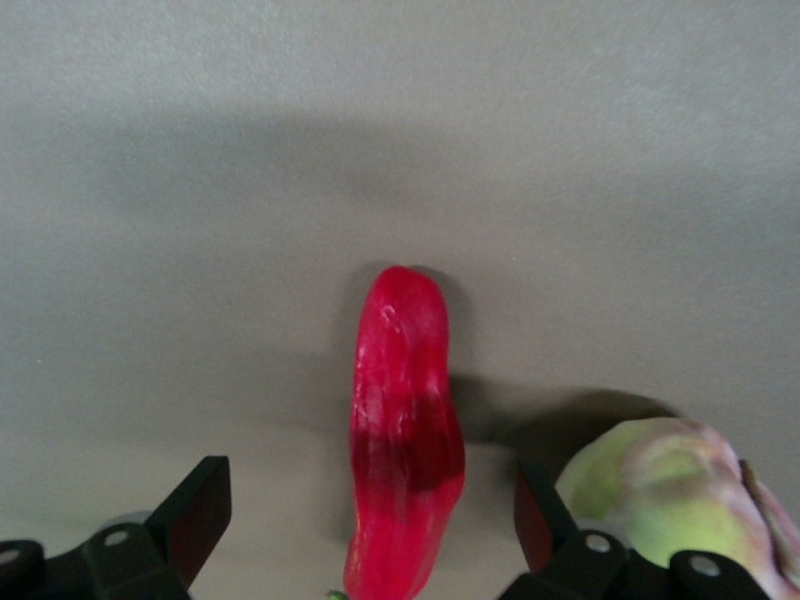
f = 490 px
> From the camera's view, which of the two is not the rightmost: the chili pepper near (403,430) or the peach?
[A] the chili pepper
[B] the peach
[A] the chili pepper
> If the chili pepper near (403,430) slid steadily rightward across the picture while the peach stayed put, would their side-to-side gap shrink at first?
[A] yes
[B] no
[A] yes
